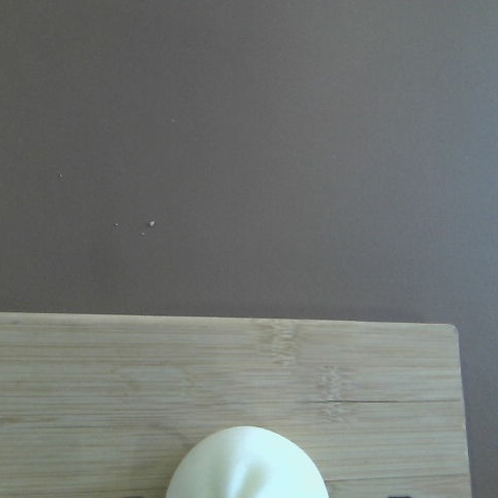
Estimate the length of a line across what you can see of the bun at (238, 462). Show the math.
Actual size: about 4.9 cm
Edge pixels: (181, 462), (313, 462)
Size in pixels = 313 - 181 = 132 px
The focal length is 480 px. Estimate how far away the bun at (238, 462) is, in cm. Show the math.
Distance = focal length * actual size / size in pixels = 480 * 4.9 / 132 = 17.8 cm
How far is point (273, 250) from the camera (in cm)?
23.1
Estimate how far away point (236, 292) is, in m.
0.223
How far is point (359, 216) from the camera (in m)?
0.245
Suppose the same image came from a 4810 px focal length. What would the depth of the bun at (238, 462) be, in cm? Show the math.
Distance = focal length * actual size / size in pixels = 4810 * 4.9 / 132 = 178.6 cm
